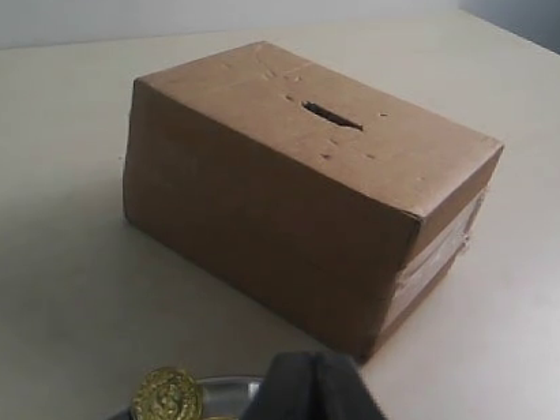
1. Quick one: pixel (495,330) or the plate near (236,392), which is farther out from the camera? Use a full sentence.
Between pixel (495,330) and the plate near (236,392), the one that lies farther from the camera is pixel (495,330).
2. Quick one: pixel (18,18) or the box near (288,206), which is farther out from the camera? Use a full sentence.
Between pixel (18,18) and the box near (288,206), the one that lies farther from the camera is pixel (18,18).
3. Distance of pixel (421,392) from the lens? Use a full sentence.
From the viewpoint of this photo, pixel (421,392) is 37.4 centimetres away.
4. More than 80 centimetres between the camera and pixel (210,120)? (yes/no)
no
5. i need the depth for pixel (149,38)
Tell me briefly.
Pixel (149,38) appears at a camera distance of 74.3 centimetres.
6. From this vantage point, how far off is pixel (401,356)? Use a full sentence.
From where the picture was taken, pixel (401,356) is about 39.6 centimetres away.
